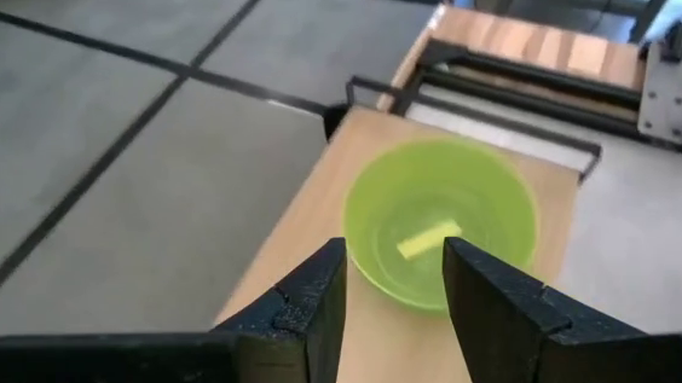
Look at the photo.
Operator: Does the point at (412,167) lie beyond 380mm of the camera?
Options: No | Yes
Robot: No
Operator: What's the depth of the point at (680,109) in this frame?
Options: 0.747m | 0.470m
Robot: 0.470m
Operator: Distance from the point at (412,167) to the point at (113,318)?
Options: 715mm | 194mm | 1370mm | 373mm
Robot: 1370mm
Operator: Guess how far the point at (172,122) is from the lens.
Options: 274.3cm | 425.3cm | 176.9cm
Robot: 176.9cm
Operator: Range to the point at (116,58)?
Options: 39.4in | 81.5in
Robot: 81.5in
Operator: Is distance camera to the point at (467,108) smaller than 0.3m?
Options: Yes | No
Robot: No
